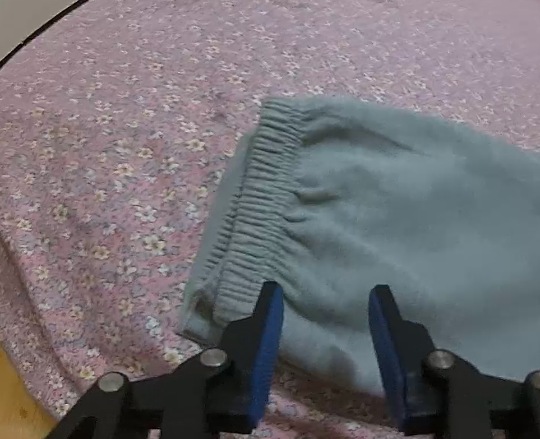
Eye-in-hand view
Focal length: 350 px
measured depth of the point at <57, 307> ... 16.6 cm
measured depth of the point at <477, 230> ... 18.0 cm
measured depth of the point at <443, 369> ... 6.9 cm
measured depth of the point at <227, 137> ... 22.5 cm
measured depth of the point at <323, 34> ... 30.7 cm
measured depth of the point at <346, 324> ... 15.6 cm
